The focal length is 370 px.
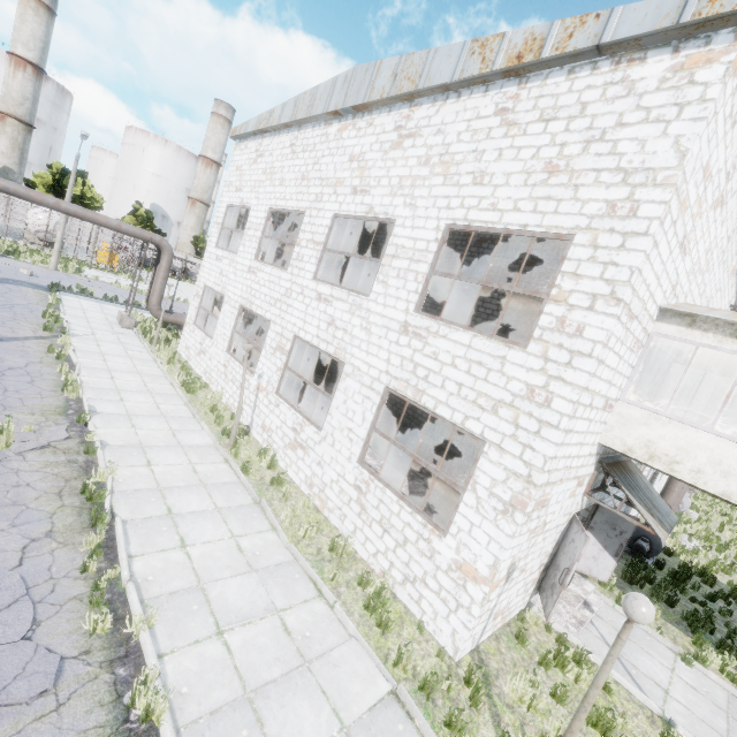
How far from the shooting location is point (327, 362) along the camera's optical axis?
25.5 m

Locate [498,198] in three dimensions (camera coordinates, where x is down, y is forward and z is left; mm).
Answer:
(-3473, 7535, -2649)

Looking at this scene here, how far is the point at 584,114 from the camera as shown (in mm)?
6566

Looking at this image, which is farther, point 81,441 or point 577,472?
point 81,441

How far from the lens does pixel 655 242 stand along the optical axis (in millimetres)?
5809

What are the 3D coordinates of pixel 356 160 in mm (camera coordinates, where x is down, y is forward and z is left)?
(-6227, 11039, 362)

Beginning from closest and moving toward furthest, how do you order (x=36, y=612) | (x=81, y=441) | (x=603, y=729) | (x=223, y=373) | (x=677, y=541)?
(x=36, y=612)
(x=603, y=729)
(x=81, y=441)
(x=223, y=373)
(x=677, y=541)

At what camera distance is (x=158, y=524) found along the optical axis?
7457mm

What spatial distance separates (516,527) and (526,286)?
12.7 metres

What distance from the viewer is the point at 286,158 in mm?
14172

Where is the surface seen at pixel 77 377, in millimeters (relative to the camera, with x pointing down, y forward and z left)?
(286, 12203, 9629)

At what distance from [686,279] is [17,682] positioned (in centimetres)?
1291

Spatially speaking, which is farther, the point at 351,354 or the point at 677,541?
the point at 677,541

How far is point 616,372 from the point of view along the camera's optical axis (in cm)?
698

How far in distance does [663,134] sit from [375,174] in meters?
6.61

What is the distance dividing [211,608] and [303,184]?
12.5 meters

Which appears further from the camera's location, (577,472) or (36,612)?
(577,472)

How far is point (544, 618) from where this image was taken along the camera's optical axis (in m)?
8.80

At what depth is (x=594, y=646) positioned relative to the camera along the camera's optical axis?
855 centimetres

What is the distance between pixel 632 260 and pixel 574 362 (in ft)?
5.78

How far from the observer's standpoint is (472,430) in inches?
283

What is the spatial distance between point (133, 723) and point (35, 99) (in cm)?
11144

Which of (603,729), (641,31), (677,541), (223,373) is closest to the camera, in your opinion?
(641,31)
